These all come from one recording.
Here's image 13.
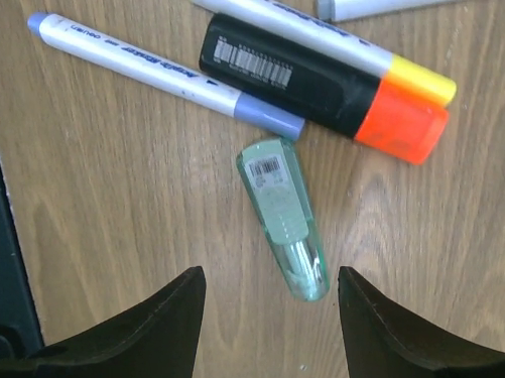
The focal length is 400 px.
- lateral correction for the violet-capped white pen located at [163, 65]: Left
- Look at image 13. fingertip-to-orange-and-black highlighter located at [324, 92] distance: 78mm
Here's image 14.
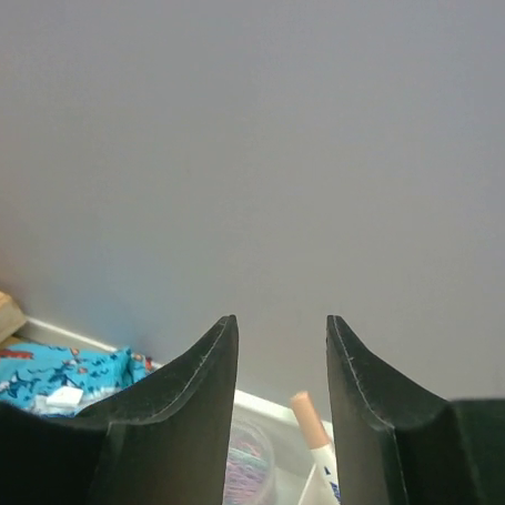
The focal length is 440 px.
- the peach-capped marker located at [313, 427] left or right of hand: Right
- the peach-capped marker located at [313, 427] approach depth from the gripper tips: 9mm
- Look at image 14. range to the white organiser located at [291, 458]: 277mm
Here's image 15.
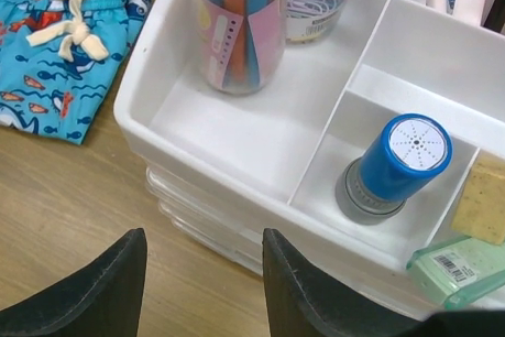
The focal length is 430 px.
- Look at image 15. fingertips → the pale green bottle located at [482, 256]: 123mm
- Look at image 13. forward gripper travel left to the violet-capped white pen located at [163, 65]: 79mm
